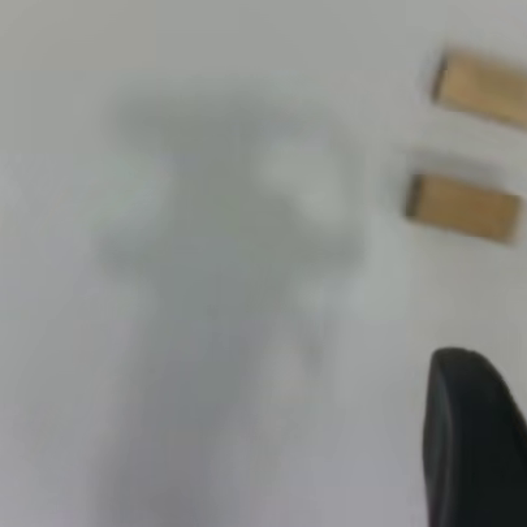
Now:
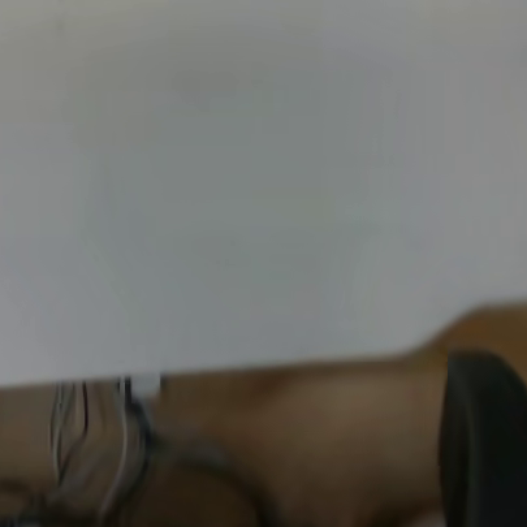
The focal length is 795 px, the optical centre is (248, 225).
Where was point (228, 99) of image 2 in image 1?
[138, 340]
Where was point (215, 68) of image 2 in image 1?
[135, 307]
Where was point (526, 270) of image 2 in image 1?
out of view
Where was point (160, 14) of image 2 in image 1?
[99, 241]
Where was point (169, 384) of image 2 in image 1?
out of view
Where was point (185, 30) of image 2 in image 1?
[118, 263]
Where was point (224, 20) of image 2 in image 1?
[156, 264]
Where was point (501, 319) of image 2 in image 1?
out of view
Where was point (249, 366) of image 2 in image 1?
out of view
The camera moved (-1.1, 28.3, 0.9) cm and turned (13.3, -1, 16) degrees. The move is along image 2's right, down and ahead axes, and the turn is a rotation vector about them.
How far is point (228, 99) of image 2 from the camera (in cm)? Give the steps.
Same point in image 1: (138, 340)
Lens distortion: small
With the camera's turn undone = (138, 340) rotated by (-13.3, 1, -16) degrees = (210, 562)
Disparity in y = 562 - 99 = 463 px
Pixels from centre = 562 - 225 = 337 px
Depth = (focal length * move down - pixels from centre * move ahead) / disparity = (795 * 28.3 - 337 * 0.9) / 463 = (22498.5 - 303.3) / 463 = 22195.2 / 463 = 47.9 cm
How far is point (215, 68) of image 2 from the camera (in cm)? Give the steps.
Same point in image 1: (135, 307)
Lens distortion: small
With the camera's turn undone = (135, 307) rotated by (-13.3, 1, -16) degrees = (198, 527)
Disparity in y = 527 - 68 = 459 px
Pixels from centre = 527 - 225 = 302 px
Depth = (focal length * move down - pixels from centre * move ahead) / disparity = (795 * 28.3 - 302 * 0.9) / 459 = (22498.5 - 271.8) / 459 = 22226.7 / 459 = 48.4 cm
